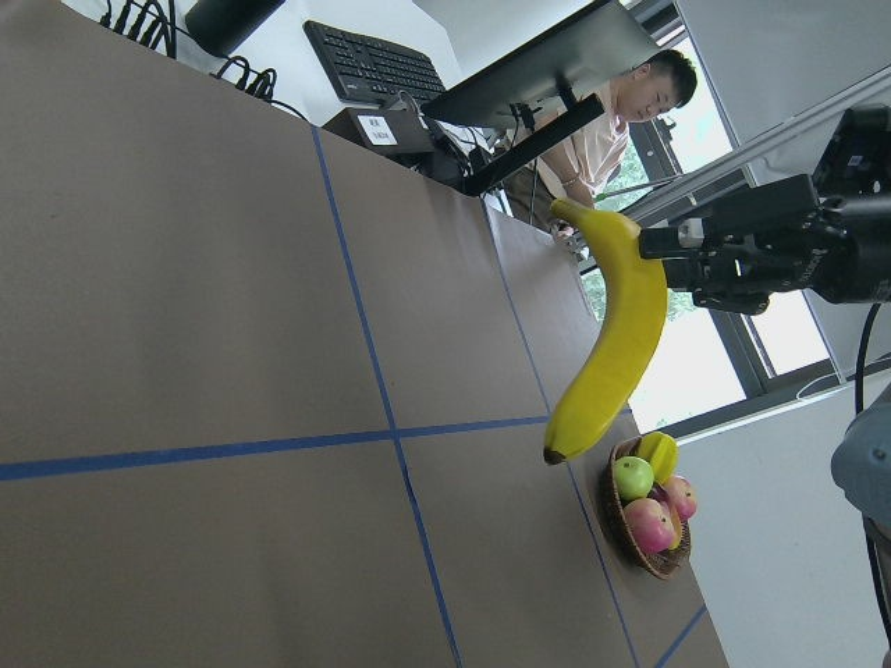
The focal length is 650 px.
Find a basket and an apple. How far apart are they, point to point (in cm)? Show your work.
Basket: pixel (660, 564), depth ≈ 106.3 cm
Apple: pixel (632, 472), depth ≈ 104.8 cm
Difference in the image plane ≈ 16.2 cm
Depth difference = 106.3 − 104.8 = 1.5 cm
Total distance = √(difference in the image plane² + depth difference²) = √(16.2² + 1.5²) = 16.3 cm
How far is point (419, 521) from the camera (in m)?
0.666
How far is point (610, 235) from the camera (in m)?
0.452
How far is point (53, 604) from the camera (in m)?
0.373
